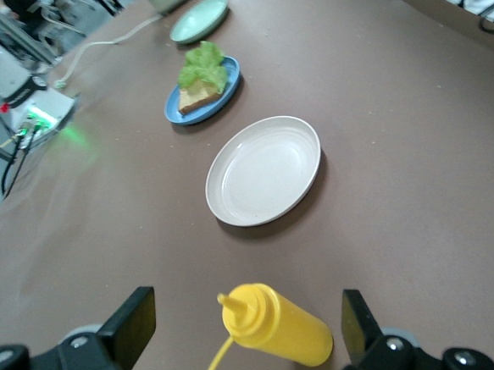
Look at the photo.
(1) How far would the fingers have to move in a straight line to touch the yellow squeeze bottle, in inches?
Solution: ~3 inches
